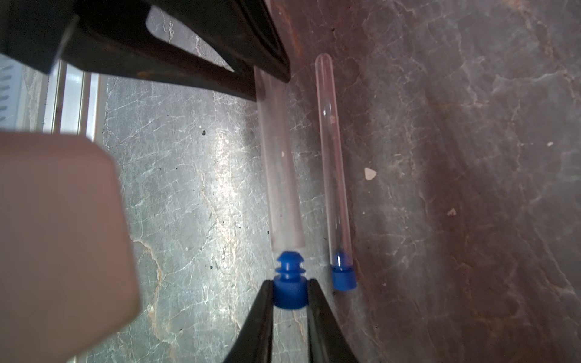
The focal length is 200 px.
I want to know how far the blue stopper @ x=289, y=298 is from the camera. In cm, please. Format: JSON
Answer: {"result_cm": 8.7}
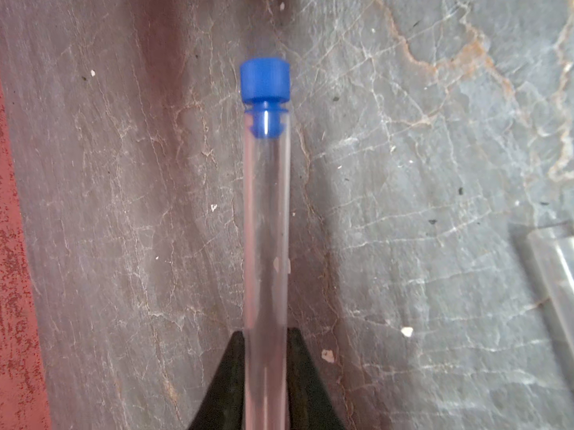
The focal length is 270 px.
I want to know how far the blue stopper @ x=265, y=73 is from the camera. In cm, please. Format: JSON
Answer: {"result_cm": 7.5}
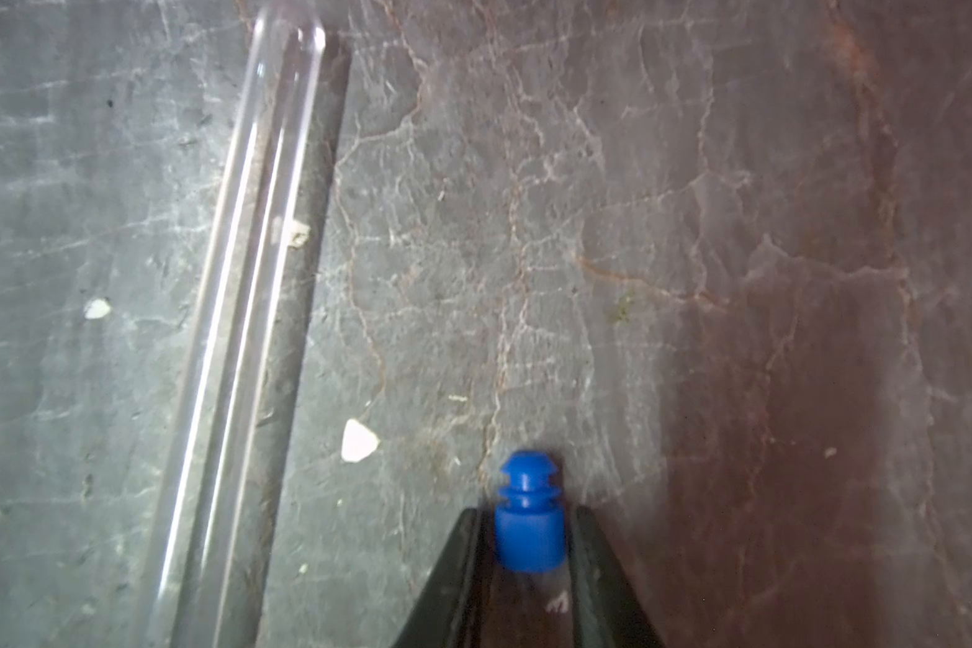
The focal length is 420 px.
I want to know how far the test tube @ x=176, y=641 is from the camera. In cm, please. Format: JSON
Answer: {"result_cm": 9.0}
